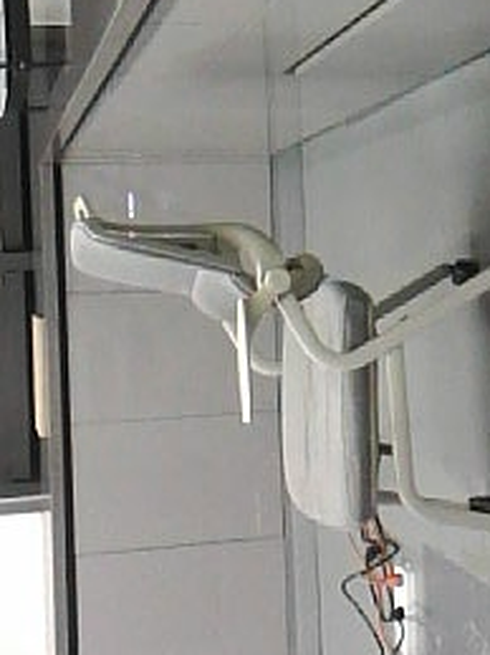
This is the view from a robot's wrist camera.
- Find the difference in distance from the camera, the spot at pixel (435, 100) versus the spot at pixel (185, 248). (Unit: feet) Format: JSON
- {"result_ft": 2.3}
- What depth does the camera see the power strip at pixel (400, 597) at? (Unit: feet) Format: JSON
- {"result_ft": 10.6}
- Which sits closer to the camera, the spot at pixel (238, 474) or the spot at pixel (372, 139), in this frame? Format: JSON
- {"result": "spot at pixel (372, 139)"}
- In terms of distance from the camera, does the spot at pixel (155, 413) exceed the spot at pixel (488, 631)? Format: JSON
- {"result": true}
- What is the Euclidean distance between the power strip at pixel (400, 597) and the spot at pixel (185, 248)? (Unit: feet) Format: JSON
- {"result_ft": 4.8}
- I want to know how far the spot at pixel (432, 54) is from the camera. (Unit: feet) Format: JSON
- {"result_ft": 7.6}
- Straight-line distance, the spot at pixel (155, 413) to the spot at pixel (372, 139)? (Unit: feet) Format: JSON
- {"result_ft": 3.8}
